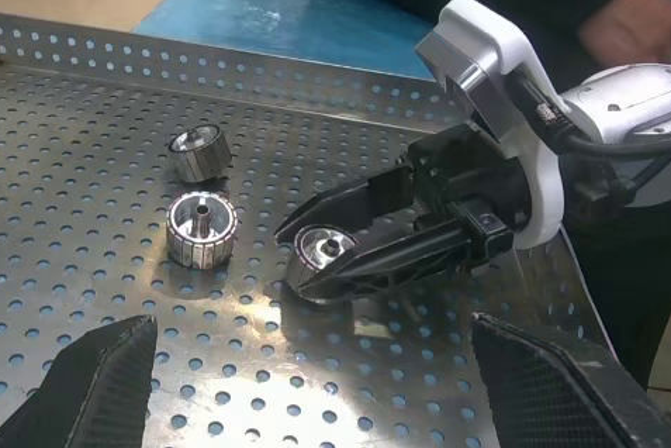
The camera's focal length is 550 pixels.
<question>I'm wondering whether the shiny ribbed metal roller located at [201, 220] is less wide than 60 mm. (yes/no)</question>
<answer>Yes.</answer>
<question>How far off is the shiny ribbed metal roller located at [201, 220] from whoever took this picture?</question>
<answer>27.1 cm.</answer>
